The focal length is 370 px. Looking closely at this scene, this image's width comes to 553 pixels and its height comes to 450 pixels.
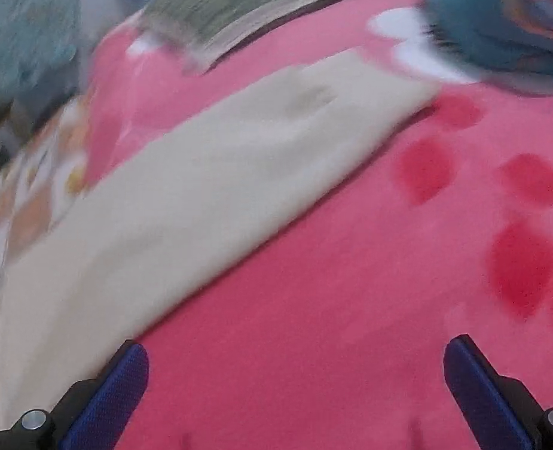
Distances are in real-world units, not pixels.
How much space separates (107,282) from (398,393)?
0.192m

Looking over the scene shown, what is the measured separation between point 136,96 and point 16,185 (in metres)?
0.256

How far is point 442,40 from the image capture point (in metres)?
0.335

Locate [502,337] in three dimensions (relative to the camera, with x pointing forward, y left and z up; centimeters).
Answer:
(14.7, -10.8, -5.3)

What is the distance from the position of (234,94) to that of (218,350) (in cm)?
22.0

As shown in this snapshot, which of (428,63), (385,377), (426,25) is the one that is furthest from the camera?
(426,25)

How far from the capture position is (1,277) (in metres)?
0.354

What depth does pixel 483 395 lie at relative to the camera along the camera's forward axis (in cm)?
7.7

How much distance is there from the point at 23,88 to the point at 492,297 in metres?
2.105

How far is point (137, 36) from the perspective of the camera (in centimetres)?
52.9

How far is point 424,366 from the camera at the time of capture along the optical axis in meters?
0.151

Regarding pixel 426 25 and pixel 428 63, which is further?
pixel 426 25

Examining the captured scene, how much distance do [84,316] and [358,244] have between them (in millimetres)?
183

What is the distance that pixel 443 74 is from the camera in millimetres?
289

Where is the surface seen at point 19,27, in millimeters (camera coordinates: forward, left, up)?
(1353, 1331, 1028)

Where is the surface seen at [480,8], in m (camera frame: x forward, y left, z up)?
(0.238, -0.170, 0.187)

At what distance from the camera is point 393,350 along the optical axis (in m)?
0.160

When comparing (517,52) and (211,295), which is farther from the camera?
(517,52)

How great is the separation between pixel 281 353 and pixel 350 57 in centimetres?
25.9

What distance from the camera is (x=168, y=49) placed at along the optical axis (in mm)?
469

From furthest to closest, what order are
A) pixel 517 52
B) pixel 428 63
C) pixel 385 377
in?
1. pixel 428 63
2. pixel 517 52
3. pixel 385 377

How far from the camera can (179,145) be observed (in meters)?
0.289

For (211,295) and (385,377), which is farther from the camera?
(211,295)
